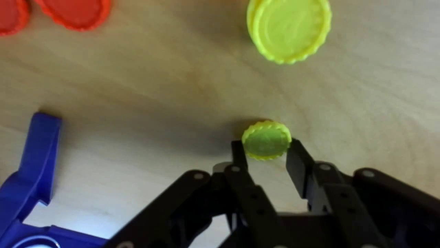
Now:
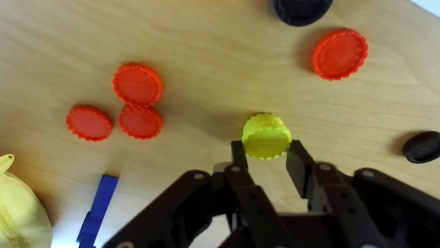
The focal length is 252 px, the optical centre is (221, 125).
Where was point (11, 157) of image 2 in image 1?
out of view
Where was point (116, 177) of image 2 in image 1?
[56, 118]
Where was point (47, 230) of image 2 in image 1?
out of view
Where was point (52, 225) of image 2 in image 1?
out of view
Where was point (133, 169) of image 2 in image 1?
[81, 103]
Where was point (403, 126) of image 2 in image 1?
out of view
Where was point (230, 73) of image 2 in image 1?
out of view
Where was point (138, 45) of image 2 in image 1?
out of view
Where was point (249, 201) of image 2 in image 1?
on the gripper
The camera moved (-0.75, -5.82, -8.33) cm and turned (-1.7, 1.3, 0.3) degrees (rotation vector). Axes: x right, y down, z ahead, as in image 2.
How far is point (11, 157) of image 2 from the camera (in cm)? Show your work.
Match in image 1: out of view, so can't triangulate
Estimated depth ≈ 20.6 cm
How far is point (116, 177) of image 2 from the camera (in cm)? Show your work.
Match in image 1: (56, 118)
Lens distortion: small
Without the rotation = (56, 118) rotated by (1.7, -1.3, -0.3) degrees = (47, 111)
Disparity in x = 47 - 116 = -69 px
Pixels from centre = 47 - 221 = -174 px
Depth = (focal length · move right - pixels from centre · move ahead) / disparity = (252 · (-0.75) - (-174) · (-8.33)) / (-69) = (-189 - 1449.42) / (-69) = -1638.42 / (-69) = 23.7 cm
